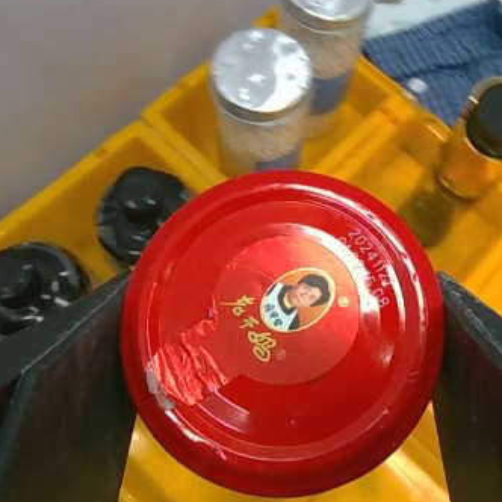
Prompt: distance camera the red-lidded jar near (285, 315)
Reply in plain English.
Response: The distance between the lens and the red-lidded jar near (285, 315) is 11.3 cm.

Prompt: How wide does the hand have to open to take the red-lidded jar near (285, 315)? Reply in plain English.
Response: The red-lidded jar near (285, 315) is roughly 6.3 cm across.

